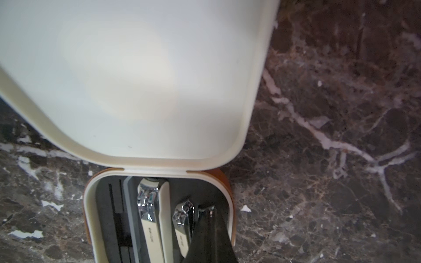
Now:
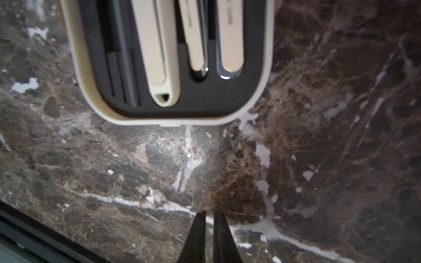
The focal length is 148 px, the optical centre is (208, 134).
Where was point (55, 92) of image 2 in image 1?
[61, 243]
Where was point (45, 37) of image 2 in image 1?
[59, 209]
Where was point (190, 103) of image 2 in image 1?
out of view
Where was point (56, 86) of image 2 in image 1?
[63, 240]
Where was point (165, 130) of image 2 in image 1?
out of view
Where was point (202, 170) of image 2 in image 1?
out of view
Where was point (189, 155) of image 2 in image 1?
out of view
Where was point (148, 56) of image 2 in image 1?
[153, 260]
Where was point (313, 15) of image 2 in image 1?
[251, 237]
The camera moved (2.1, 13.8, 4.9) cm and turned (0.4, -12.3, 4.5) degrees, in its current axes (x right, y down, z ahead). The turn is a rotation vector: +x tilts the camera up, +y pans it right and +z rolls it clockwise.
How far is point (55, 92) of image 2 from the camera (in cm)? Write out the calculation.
In image 1: (61, 243)
Lens distortion: small, but non-square pixels can throw off triangulation
Depth by eye ≈ 11.6 cm
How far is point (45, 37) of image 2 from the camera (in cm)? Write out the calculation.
In image 1: (59, 209)
Lens distortion: small, but non-square pixels can throw off triangulation
Depth by eye ≈ 10.7 cm
